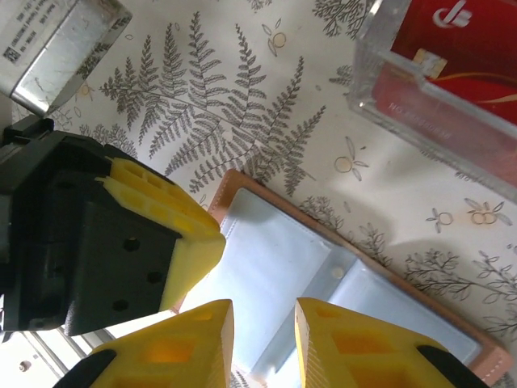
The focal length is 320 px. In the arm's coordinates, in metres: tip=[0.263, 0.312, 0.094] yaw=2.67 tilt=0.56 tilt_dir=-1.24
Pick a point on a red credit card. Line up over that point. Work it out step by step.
Red credit card: at (469, 41)
Where the gripper would land: (320, 257)
Gap right in the picture ~ 0.056 m
Gap up in the picture ~ 0.084 m
Picture right, in the arm's axes = (cos(yaw), sin(yaw)) = (cos(2.67), sin(2.67)) = (-0.891, 0.454)
Picture up, in the arm's axes = (-sin(yaw), cos(yaw)) = (-0.454, -0.891)
Move = gap right * picture right + gap up * picture up = 0.056 * (-0.891, 0.454) + 0.084 * (-0.454, -0.891) = (-0.088, -0.049) m
Goal = tip + move = (0.263, 0.312) + (-0.088, -0.049) = (0.175, 0.263) m
Length of the move = sqrt((-0.088)**2 + (-0.049)**2) = 0.101 m
Lined up before moving (within 0.02 m)? 0.101 >= 0.02, so no
